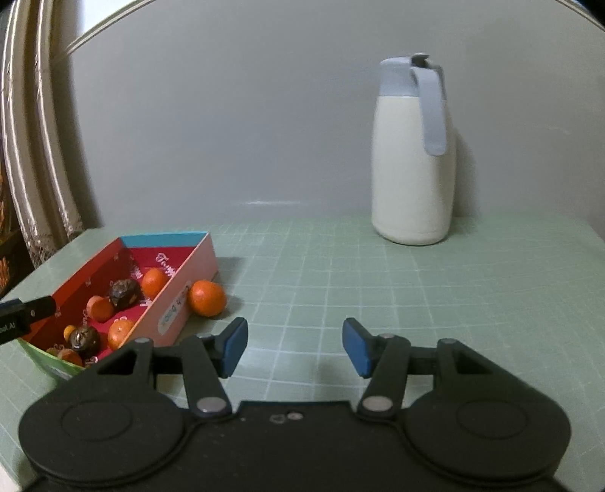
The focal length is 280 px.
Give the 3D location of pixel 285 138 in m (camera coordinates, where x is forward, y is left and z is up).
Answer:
(0.476, 0.017, 0.215)

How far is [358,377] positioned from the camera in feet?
0.69

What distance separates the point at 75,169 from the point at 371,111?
2.499ft

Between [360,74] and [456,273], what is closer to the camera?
[456,273]

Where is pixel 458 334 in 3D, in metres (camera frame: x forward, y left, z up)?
(0.232, -0.157, -0.074)

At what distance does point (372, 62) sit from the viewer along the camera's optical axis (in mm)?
377

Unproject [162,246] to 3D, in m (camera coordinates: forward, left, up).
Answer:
(0.370, 0.189, 0.016)

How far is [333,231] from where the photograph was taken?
45.0 cm

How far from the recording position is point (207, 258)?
1.122 feet

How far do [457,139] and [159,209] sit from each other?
644mm

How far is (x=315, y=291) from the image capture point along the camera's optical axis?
321 mm

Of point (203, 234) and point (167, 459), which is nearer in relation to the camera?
point (167, 459)

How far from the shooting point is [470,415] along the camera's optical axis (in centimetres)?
4.6

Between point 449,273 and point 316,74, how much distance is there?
0.38m

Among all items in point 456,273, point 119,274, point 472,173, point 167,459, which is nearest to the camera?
point 167,459

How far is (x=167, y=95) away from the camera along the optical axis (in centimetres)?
46.5

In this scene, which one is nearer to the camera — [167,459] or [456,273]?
[167,459]

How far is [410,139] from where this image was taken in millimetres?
311

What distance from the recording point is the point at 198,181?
0.55 metres

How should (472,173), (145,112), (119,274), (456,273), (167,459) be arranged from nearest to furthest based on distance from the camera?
(167,459) < (456,273) < (119,274) < (472,173) < (145,112)

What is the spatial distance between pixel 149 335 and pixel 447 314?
0.952 ft

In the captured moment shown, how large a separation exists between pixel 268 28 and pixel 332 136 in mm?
238

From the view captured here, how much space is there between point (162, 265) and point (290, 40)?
0.43 meters
